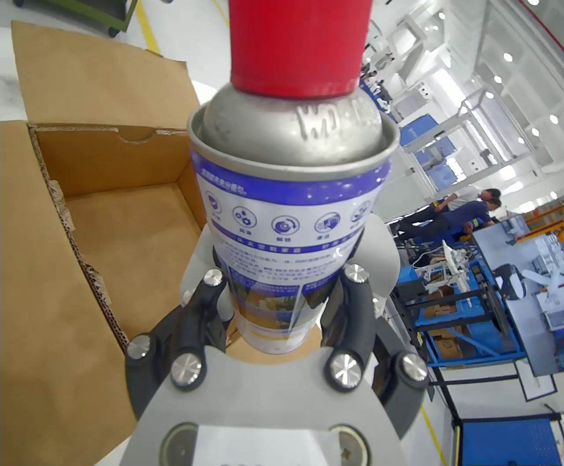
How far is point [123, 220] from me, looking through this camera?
35.3 centimetres

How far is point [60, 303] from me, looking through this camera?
15.8 centimetres

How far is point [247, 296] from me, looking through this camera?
9.7 centimetres

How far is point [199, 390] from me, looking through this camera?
5.7 centimetres

